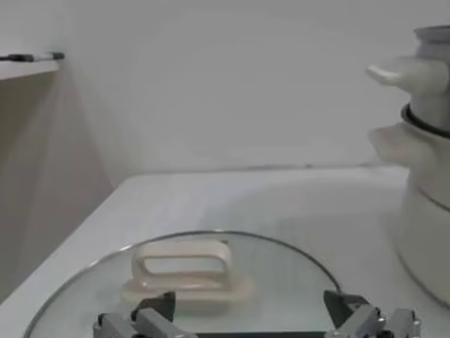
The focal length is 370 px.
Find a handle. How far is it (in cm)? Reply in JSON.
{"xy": [420, 76], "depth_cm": 27.1}
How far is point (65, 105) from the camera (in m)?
0.669
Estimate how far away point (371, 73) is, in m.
0.309
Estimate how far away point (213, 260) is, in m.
0.337
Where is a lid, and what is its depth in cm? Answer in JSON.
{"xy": [249, 284], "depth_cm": 32.1}
